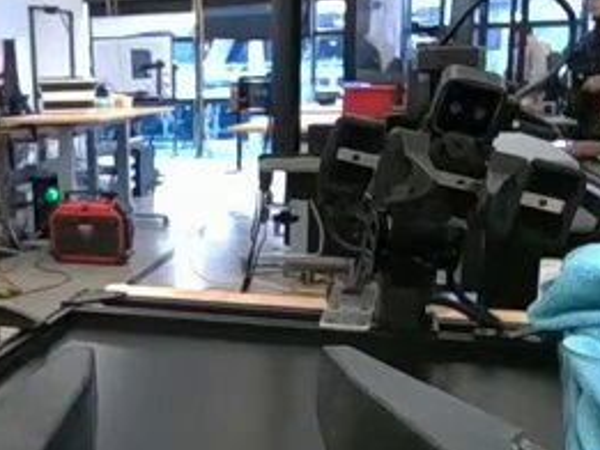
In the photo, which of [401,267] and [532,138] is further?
[401,267]

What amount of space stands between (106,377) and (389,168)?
317 millimetres

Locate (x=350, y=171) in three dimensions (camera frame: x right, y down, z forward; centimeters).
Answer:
(3.7, -4.3, 63.5)

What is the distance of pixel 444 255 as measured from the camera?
2.453 feet

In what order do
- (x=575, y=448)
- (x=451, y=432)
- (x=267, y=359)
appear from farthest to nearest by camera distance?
(x=267, y=359) → (x=575, y=448) → (x=451, y=432)

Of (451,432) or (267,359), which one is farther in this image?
(267,359)

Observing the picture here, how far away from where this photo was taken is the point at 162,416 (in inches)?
23.74

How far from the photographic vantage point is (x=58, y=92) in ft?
16.816

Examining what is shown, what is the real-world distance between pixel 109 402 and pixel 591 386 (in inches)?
14.43

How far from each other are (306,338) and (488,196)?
26.5 centimetres

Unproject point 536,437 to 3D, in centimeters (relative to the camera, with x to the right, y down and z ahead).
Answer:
(16.6, 15.5, 57.5)

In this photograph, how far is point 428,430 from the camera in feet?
0.261

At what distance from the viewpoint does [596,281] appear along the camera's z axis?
0.536m

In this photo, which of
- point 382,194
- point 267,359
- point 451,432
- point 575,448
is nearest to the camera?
point 451,432

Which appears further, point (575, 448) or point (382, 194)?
point (382, 194)

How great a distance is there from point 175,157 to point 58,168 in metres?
1.109

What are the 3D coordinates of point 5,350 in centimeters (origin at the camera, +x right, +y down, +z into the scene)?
(-28.7, 12.3, 68.6)

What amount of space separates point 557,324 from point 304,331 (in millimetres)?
290

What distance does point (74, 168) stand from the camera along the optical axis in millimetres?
4912

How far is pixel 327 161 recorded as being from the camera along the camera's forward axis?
631mm

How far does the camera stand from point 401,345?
761 millimetres

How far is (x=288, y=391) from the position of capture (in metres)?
0.666

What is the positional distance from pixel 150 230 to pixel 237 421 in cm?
454.0
